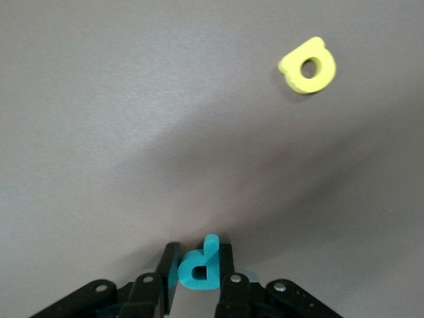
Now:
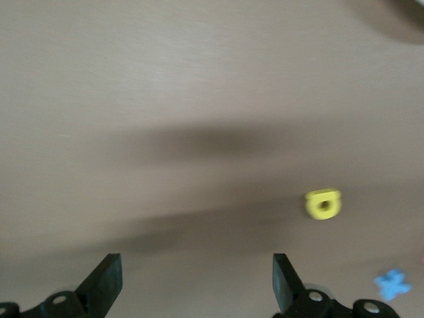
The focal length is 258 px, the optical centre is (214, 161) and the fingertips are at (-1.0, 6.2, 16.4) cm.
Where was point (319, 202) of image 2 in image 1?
[300, 64]
